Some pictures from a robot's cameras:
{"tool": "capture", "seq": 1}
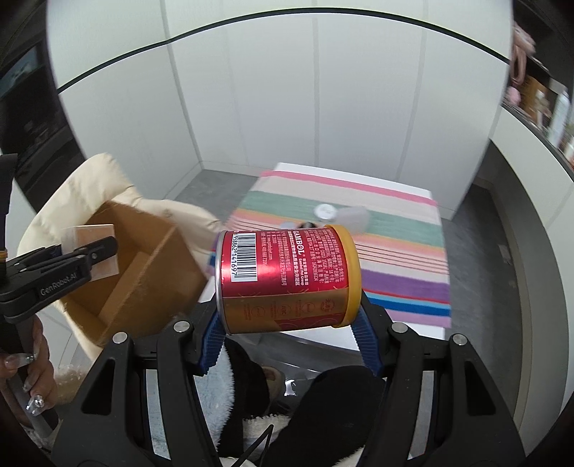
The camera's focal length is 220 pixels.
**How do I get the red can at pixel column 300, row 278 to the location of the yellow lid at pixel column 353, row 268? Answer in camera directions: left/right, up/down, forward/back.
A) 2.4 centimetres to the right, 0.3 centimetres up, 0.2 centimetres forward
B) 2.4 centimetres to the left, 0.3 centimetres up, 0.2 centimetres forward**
A

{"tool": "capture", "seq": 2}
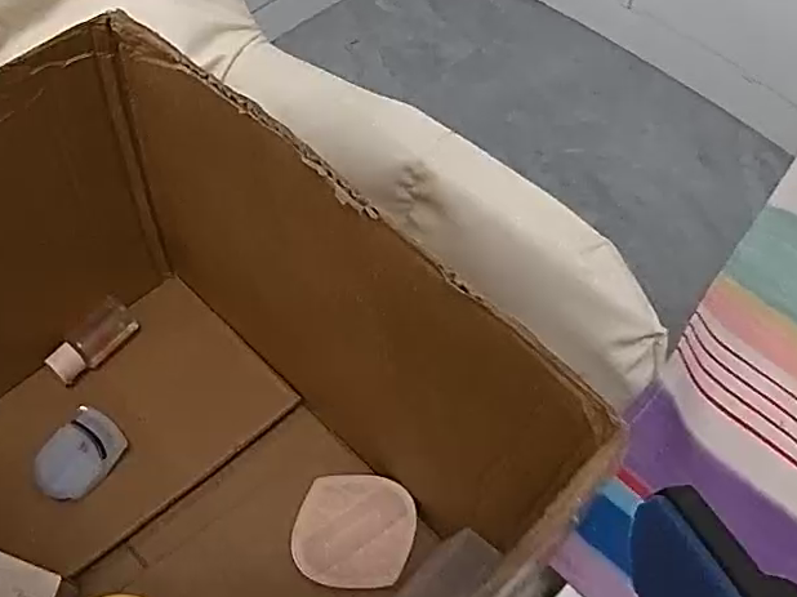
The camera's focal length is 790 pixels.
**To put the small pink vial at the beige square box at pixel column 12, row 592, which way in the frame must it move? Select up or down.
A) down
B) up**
A

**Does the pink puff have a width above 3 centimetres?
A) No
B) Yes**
B

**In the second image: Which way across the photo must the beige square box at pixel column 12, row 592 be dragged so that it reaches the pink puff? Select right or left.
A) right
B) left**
A

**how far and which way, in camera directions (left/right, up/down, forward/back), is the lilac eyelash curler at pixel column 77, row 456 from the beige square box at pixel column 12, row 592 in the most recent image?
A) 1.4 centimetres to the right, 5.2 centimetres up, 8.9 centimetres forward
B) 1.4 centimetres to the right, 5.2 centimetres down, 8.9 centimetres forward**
A

